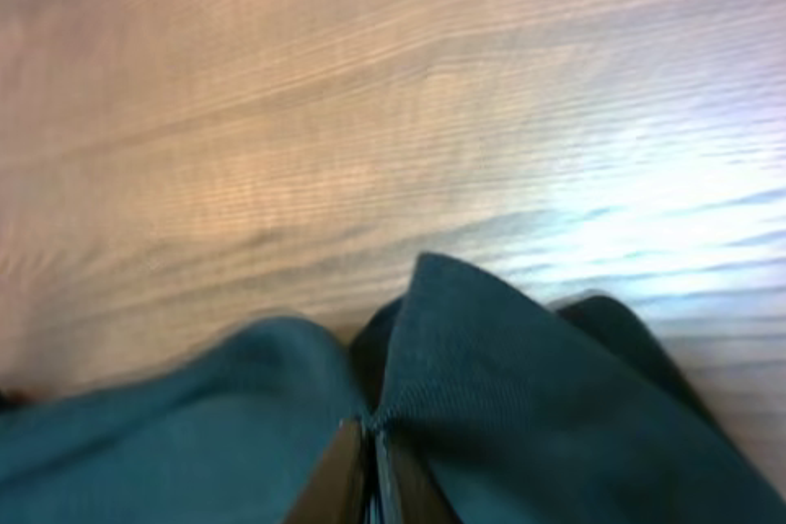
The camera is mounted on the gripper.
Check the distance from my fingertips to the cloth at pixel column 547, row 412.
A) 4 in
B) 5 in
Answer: B
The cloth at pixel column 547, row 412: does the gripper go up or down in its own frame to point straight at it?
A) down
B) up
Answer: A
